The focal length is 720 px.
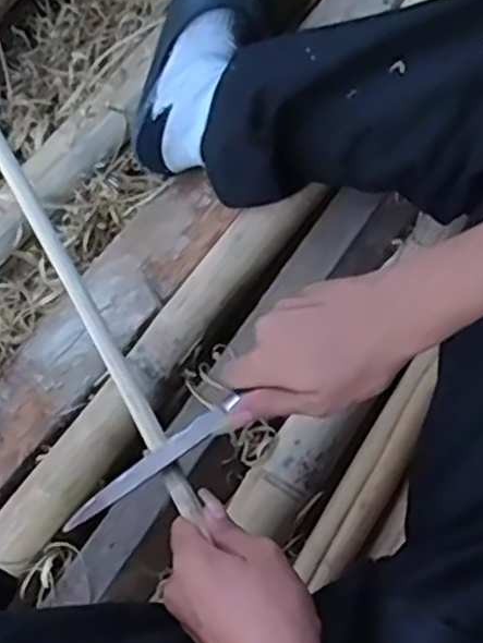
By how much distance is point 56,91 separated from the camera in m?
1.000

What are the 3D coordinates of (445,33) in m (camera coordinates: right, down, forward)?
(0.137, -0.193, 0.512)

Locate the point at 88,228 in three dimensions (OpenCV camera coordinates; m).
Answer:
(-0.156, -0.094, 0.749)

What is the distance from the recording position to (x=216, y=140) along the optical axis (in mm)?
615

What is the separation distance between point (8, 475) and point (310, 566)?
11.18 inches

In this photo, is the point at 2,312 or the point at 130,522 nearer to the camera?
the point at 130,522

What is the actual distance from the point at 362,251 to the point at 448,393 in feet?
0.704

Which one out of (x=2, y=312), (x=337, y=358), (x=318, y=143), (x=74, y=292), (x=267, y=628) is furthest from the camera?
(x=2, y=312)

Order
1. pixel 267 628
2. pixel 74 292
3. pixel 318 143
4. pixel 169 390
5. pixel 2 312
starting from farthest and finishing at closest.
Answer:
pixel 2 312, pixel 169 390, pixel 318 143, pixel 74 292, pixel 267 628

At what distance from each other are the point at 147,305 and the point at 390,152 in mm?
260

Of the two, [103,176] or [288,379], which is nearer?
[288,379]

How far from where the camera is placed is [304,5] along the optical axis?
815 mm

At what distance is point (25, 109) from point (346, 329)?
73.5cm

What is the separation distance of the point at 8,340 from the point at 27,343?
20 mm

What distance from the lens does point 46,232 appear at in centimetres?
52.2

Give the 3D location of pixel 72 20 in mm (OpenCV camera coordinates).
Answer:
(-231, -407, 1030)

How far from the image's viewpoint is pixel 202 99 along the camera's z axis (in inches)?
26.16

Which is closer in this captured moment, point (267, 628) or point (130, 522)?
point (267, 628)

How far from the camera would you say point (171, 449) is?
450 millimetres

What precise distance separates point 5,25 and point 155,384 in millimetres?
652

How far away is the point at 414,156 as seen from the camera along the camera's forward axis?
518 millimetres

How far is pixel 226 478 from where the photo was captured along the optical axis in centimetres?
60.4

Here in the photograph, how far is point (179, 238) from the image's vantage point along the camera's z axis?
700 millimetres
